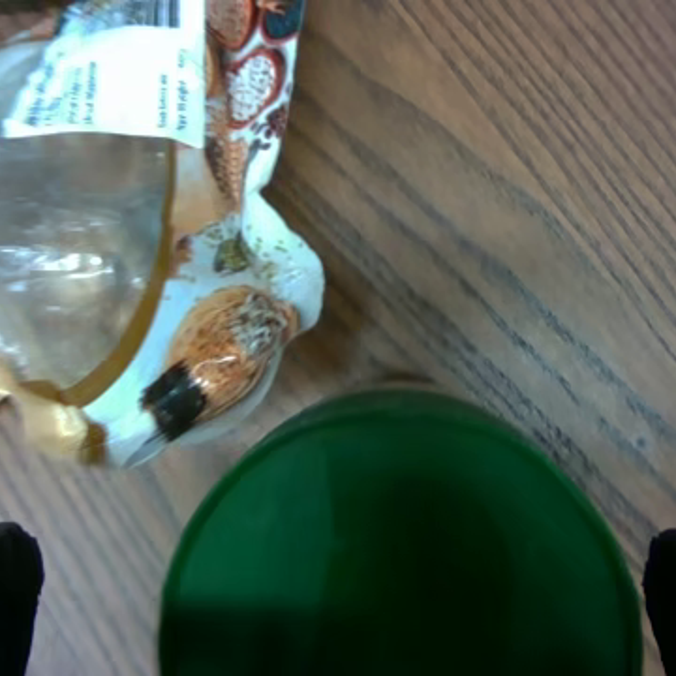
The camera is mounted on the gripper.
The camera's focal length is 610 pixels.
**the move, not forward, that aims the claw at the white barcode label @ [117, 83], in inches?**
2.0 in left, 2.6 in up

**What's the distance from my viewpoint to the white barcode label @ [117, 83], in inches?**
approximately 5.2 in

